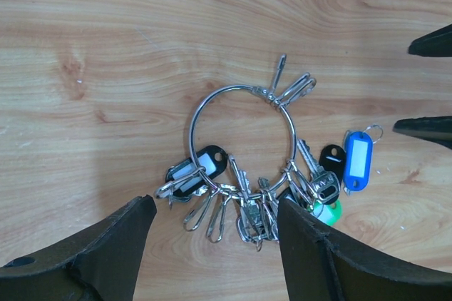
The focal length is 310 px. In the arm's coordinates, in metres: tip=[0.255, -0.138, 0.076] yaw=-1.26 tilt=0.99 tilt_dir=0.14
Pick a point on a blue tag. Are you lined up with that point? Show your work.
Blue tag: pixel (358, 143)
Where the gripper would land if lowered straight down: (188, 200)
Offset right in the image: about 0.138 m
Offset up in the image: about 0.046 m
Image right, in the arm's axes = (cos(yaw), sin(yaw)) = (cos(-1.26), sin(-1.26)) = (0.306, -0.952)
Image up, in the arm's axes = (-sin(yaw), cos(yaw)) = (0.952, 0.306)
Move = offset right * image right + offset up * image up = 0.138 * (0.306, -0.952) + 0.046 * (0.952, 0.306) = (0.086, -0.117) m
New position = tip + move = (0.255, -0.138) + (0.086, -0.117) = (0.341, -0.255) m
Length of the move = sqrt(0.086^2 + (-0.117)^2) = 0.145 m
Lined up (within 0.02 m)? 0.145 >= 0.02, so no
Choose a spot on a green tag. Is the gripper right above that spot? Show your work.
Green tag: pixel (327, 212)
Where the gripper would land if lowered straight down: (188, 200)
Offset right in the image: about 0.110 m
Offset up in the image: about -0.009 m
Image right, in the arm's axes = (cos(yaw), sin(yaw)) = (cos(-1.26), sin(-1.26)) = (0.306, -0.952)
Image up, in the arm's axes = (-sin(yaw), cos(yaw)) = (0.952, 0.306)
Move = offset right * image right + offset up * image up = 0.110 * (0.306, -0.952) + (-0.009) * (0.952, 0.306) = (0.025, -0.107) m
New position = tip + move = (0.255, -0.138) + (0.025, -0.107) = (0.280, -0.245) m
Length of the move = sqrt(0.025^2 + (-0.107)^2) = 0.110 m
Lined up (within 0.02 m)? 0.110 >= 0.02, so no
